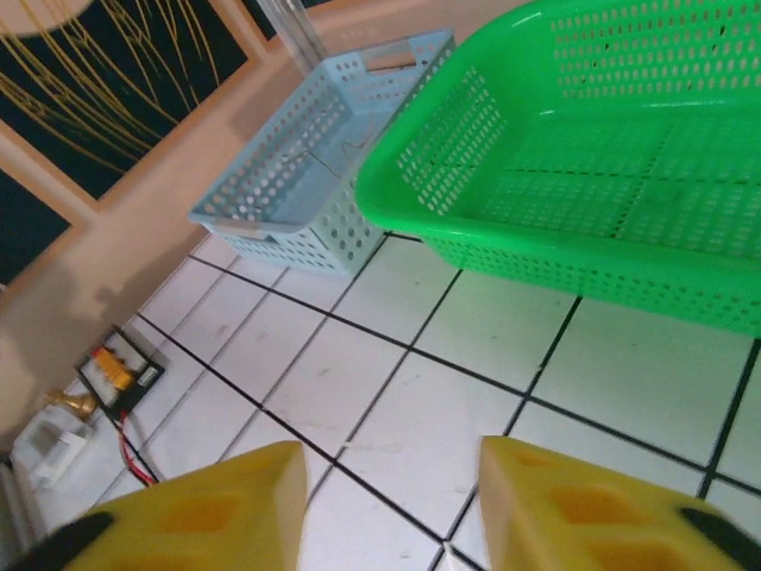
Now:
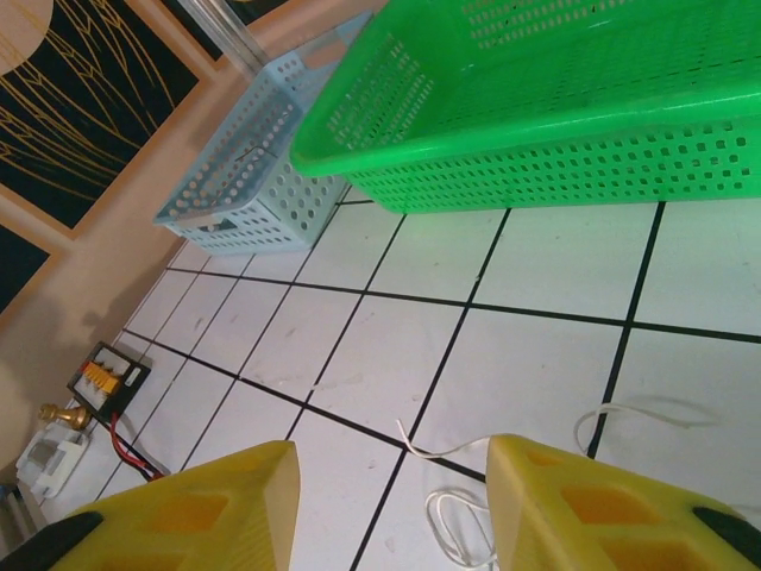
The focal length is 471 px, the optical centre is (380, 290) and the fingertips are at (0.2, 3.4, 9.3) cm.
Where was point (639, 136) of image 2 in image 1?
out of view
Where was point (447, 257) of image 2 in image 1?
[506, 333]
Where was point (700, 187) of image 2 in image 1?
out of view
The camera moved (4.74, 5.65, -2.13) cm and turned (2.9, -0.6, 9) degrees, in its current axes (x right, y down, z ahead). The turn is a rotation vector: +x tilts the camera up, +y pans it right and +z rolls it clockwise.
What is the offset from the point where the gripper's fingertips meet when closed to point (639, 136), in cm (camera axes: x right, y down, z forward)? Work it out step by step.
Match in image 1: out of view, so can't triangulate
Depth ≈ 21.7 cm
Right of the camera ≈ 12.1 cm
Down from the camera ≈ -7.2 cm
Offset = (right, down, depth) − fingertips = (12.1, -7.2, 21.7) − (0.2, 3.4, 9.3) = (11.9, -10.6, 12.4) cm
Is that point where the fingertips would close? no
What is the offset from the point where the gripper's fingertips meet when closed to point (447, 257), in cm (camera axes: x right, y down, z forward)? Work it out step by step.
Match in image 1: (506, 333)
Lens distortion: small
With the camera's turn undone = (506, 333) rotated by (-2.9, 0.6, -9) degrees = (519, 336)
Disparity in y = 336 − 257 = 79 px
Pixels from centre = 336 − 290 = 46 px
Depth = (focal length × move down − pixels from centre × move ahead) ÷ disparity = (471 × 5.65 − 46 × (-2.13)) ÷ 79 = (2661.15 − (-97.98)) ÷ 79 = 2759.13 ÷ 79 = 34.9 cm
Right of the camera = (x − centre x) × depth ÷ focal length = (447 − 380) × 34.9 ÷ 471 = 5.0 cm
Down from the camera = (y − centre y) × depth ÷ focal length = (257 − 290) × 34.9 ÷ 471 = -2.4 cm
Offset = (right, down, depth) − fingertips = (5.0, -2.4, 34.9) − (0.2, 3.4, 9.3) = (4.8, -5.8, 25.6) cm
Is that point where the fingertips would close? no
